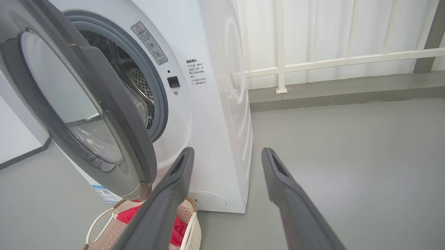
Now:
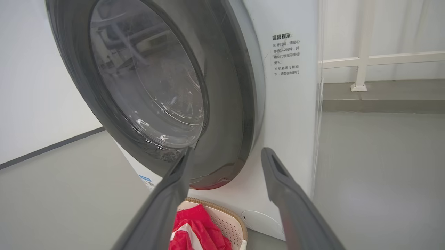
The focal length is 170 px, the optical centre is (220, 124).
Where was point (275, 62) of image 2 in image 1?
[191, 76]
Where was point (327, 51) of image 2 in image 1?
[255, 63]
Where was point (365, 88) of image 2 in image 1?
[286, 90]
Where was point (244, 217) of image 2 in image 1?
[195, 200]
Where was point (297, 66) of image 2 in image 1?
[204, 78]
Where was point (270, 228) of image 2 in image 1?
[218, 205]
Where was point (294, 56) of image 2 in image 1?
[201, 73]
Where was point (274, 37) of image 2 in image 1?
[187, 61]
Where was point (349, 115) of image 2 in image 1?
[277, 112]
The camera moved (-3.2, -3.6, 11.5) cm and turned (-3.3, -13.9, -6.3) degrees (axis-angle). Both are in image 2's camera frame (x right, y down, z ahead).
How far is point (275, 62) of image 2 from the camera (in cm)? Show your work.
Same point in image 1: (191, 76)
Lens distortion: small
Corrected for the turn = (191, 76) rotated by (3.3, 13.9, 6.3) degrees = (238, 65)
Shift in x = 238 - 275 = -37 px
Pixels from centre = 238 - 220 = 18 px
Depth = (focal length * move right - pixels from centre * move ahead) / shift = (170 * (-3.2) - 18 * 11.5) / (-37) = (-544 - 207) / (-37) = -751 / (-37) = 20.3 cm
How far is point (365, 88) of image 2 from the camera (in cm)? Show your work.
Same point in image 1: (286, 90)
Lens distortion: too large to triangulate
Depth ≈ 84.2 cm
